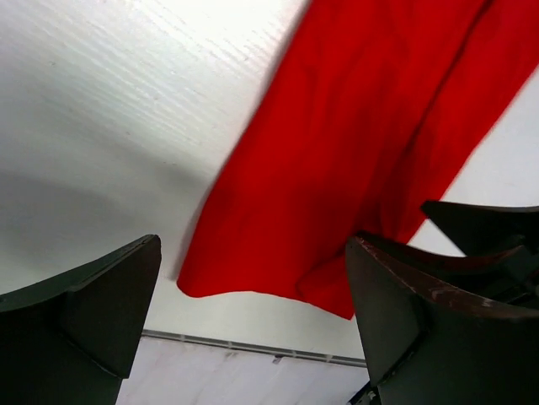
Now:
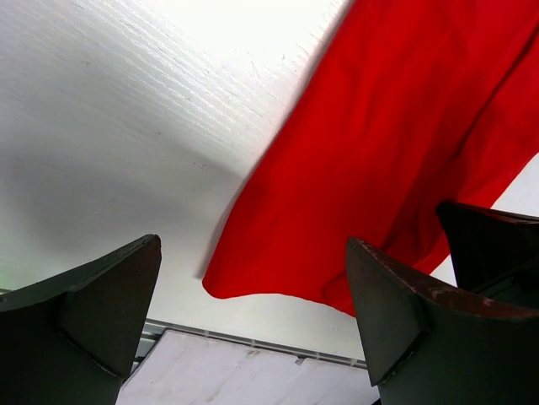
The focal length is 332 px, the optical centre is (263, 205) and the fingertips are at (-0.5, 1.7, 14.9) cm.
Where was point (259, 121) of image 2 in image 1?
[226, 119]
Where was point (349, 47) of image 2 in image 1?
[307, 47]
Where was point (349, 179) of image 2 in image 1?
[313, 175]
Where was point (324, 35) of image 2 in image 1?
[283, 36]
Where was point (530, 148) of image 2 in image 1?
[471, 144]
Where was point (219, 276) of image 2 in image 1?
[194, 275]
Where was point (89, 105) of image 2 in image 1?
[57, 106]
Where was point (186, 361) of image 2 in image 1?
[163, 369]
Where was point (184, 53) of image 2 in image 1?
[151, 54]
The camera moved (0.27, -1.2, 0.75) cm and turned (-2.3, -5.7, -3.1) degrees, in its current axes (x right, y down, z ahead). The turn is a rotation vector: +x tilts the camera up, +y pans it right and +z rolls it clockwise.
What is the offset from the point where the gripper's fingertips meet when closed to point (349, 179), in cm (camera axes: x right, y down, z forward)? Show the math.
In image 1: (313, 175)
Lens distortion: small
Corrected for the turn = (313, 175) rotated by (2.3, 5.7, 3.1) degrees = (350, 164)
Shift in y = 164 - 179 = -15 px
Pixels from centre = 164 - 205 = -41 px
Depth = (focal length * move down - pixels from centre * move ahead) / shift = (332 * (-1.2) - (-41) * 0.75) / (-15) = (-398.4 - (-30.75)) / (-15) = -367.65 / (-15) = 24.5 cm
Right of the camera = (x - centre x) * depth / focal length = (349 - 263) * 24.5 / 332 = 6.3 cm
Down from the camera = (y - centre y) * depth / focal length = (179 - 205) * 24.5 / 332 = -1.9 cm
From the fingertips = (right, down, depth) - fingertips = (6.3, -1.9, 24.5) - (-0.5, 1.7, 14.9) = (6.8, -3.6, 9.6) cm
Would closing now pinch that exact spot? no
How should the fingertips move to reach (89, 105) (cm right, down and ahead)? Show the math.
In image 1: (57, 106)
Lens distortion: small
Corrected for the turn = (57, 106) rotated by (2.3, 5.7, 3.1) degrees = (104, 87)
Shift in y = 87 - 105 = -18 px
Pixels from centre = 87 - 205 = -118 px
Depth = (focal length * move down - pixels from centre * move ahead) / shift = (332 * (-1.2) - (-118) * 0.75) / (-18) = (-398.4 - (-88.5)) / (-18) = -309.9 / (-18) = 17.2 cm
Right of the camera = (x - centre x) * depth / focal length = (89 - 263) * 17.2 / 332 = -9.0 cm
Down from the camera = (y - centre y) * depth / focal length = (105 - 205) * 17.2 / 332 = -5.2 cm
From the fingertips = (right, down, depth) - fingertips = (-9.0, -5.2, 17.2) - (-0.5, 1.7, 14.9) = (-8.5, -6.9, 2.3) cm
Would closing now pinch that exact spot? no
